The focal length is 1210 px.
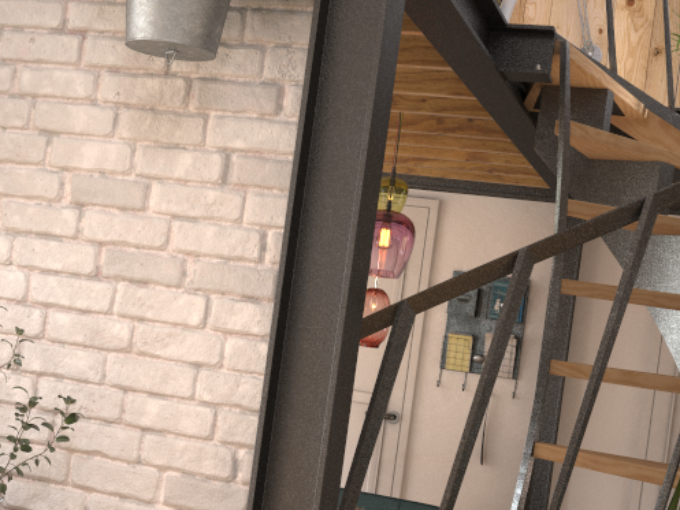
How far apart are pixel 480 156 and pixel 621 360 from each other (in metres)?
1.71

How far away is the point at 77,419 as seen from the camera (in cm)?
232

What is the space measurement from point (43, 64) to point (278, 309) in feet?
2.50

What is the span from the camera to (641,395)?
6723 mm

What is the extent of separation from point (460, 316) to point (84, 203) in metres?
4.73

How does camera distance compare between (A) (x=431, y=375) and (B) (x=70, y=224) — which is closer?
(B) (x=70, y=224)

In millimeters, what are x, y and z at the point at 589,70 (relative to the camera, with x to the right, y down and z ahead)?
(753, -561, 3766)

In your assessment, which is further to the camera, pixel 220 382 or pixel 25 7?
pixel 25 7

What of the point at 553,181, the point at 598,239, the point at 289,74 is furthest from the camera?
the point at 598,239

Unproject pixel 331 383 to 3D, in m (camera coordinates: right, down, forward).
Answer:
(-0.02, 0.23, 2.19)

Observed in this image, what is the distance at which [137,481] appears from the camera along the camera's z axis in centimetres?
238

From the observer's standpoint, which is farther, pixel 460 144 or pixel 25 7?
pixel 460 144

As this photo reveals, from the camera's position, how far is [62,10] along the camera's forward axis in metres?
2.50

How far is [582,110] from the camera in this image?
399 cm

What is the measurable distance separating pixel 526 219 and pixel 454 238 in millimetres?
415

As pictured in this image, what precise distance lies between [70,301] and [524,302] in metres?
4.74

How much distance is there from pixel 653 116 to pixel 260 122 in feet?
8.00

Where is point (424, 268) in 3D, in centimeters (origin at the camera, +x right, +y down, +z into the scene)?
(49, 8, 705)

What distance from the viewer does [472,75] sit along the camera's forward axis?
11.7 feet

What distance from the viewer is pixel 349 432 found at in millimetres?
7122

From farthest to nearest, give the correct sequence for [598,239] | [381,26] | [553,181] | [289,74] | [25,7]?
1. [598,239]
2. [553,181]
3. [25,7]
4. [289,74]
5. [381,26]

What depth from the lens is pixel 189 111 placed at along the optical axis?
241 cm

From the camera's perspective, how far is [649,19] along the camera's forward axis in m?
6.81
